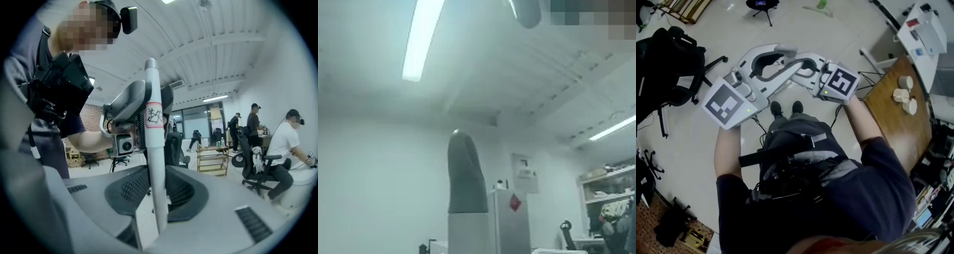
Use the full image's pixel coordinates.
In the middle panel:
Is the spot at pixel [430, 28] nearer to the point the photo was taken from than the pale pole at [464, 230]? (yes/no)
no
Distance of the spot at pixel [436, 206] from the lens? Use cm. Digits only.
193.6
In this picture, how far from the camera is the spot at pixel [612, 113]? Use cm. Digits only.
309.9
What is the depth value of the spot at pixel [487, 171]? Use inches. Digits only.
98.7
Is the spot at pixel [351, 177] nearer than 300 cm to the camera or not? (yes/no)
yes
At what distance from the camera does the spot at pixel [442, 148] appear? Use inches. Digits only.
93.0
